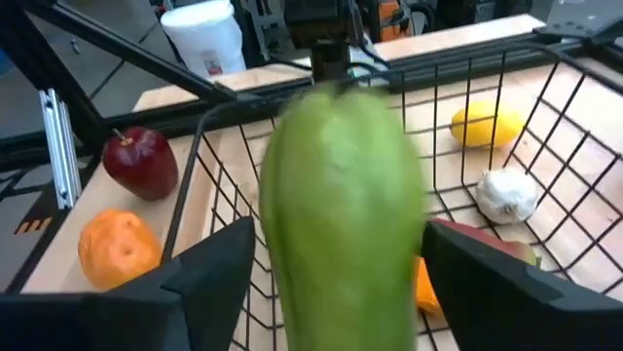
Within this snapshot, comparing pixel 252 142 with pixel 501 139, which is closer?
pixel 501 139

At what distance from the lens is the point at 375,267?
0.09m

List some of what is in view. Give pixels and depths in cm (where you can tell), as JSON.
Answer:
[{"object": "lemon", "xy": [486, 124]}, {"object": "green pepper", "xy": [340, 204], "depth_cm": 8.8}, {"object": "garlic bulb", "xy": [506, 195], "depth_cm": 25.6}]

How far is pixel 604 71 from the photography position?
1.343ft

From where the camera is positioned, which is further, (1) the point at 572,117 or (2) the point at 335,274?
(1) the point at 572,117

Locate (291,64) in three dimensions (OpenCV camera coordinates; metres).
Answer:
(-0.039, -0.196, 0.552)

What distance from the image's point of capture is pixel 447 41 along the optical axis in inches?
20.92

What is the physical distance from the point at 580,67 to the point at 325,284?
0.801 feet

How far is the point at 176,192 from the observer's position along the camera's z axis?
1.247 feet

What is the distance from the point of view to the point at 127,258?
0.861 feet

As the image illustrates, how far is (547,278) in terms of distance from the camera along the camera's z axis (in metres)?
0.07

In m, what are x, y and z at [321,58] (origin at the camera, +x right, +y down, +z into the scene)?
(0.010, -0.156, 0.417)

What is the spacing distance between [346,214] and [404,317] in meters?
0.04

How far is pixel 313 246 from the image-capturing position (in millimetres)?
91

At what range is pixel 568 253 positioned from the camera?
0.816 ft

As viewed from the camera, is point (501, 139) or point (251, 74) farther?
point (251, 74)

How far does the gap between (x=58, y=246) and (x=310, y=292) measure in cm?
38.4

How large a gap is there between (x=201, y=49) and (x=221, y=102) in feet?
5.73
